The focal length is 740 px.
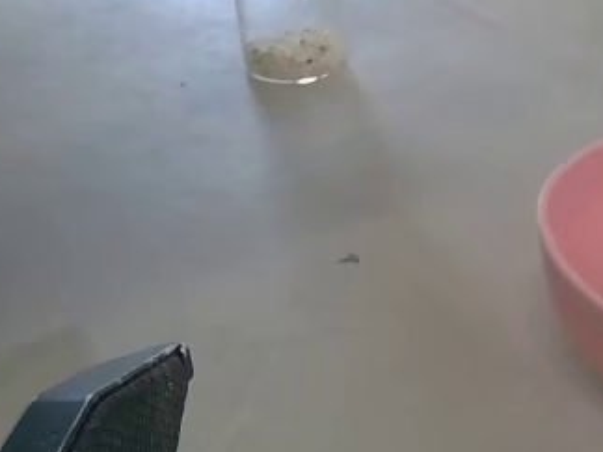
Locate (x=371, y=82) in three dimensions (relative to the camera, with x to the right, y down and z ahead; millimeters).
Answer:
(43, -85, 451)

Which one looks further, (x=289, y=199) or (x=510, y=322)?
(x=289, y=199)

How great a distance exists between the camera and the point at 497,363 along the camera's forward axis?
0.800 ft

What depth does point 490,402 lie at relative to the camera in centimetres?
23.0

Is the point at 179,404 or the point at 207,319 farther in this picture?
the point at 207,319

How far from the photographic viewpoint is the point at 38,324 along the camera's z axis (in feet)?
0.968

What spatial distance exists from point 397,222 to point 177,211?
10.3 centimetres

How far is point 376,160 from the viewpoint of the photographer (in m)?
0.373

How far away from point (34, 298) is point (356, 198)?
14.5cm

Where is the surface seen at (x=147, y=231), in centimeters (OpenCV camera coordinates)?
(-6.8, 0.3, 34.1)

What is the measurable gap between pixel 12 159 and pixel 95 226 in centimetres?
9.2

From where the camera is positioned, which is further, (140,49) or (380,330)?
(140,49)

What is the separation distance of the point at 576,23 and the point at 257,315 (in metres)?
0.351

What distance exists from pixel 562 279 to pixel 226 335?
0.127m

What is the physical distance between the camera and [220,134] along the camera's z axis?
412 mm

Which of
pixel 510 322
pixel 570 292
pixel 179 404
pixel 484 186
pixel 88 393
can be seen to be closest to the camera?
pixel 88 393

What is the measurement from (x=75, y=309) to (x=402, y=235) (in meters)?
0.137

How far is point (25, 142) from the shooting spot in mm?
425

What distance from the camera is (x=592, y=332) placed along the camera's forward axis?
207 millimetres

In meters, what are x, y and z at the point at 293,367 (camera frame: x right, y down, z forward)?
(-0.003, 0.050, 0.257)

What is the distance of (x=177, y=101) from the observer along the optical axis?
0.452 metres

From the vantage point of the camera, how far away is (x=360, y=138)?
39.4 centimetres

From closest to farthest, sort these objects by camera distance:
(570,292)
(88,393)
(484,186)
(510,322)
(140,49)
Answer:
(88,393), (570,292), (510,322), (484,186), (140,49)
